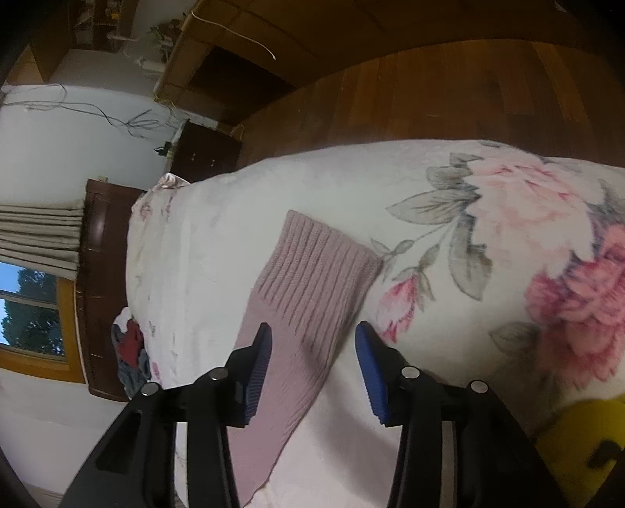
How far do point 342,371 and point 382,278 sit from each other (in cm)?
5.7

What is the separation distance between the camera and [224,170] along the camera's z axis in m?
1.423

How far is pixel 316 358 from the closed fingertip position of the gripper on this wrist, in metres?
0.024

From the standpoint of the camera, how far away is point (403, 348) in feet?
0.328

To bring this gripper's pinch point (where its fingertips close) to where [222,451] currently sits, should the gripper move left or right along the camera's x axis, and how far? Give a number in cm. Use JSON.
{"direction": "left", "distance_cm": 2.2}

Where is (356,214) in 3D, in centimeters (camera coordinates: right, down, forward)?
(2.5, -2.8, 13.2)

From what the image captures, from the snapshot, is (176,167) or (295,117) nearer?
(295,117)

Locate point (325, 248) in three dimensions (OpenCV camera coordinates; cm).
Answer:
(0.8, -1.0, 14.5)

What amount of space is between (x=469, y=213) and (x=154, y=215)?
1.216 m

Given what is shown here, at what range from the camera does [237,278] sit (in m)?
0.222

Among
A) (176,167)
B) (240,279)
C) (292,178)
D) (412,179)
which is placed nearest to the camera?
(412,179)

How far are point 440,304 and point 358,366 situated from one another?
0.055 meters

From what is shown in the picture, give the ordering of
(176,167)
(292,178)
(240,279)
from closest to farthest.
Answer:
(292,178) < (240,279) < (176,167)

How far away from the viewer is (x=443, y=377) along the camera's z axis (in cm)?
8.4

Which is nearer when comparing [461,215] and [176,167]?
[461,215]

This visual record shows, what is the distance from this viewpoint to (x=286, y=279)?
0.547 feet

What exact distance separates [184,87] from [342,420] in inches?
75.82

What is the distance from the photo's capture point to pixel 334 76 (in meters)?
0.883

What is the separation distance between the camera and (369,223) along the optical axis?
0.124m

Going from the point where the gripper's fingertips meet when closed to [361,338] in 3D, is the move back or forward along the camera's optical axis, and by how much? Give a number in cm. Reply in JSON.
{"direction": "back", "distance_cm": 2.6}

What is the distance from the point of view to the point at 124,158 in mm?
1218

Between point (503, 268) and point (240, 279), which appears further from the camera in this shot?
point (240, 279)

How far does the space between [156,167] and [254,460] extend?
1.884m

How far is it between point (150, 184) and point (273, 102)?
1.042 m

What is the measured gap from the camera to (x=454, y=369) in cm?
8.1

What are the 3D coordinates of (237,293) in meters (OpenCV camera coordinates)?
(-0.072, 0.028, 0.221)

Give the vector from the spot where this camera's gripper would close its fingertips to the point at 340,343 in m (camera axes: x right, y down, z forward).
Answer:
(0.014, 0.008, 0.001)
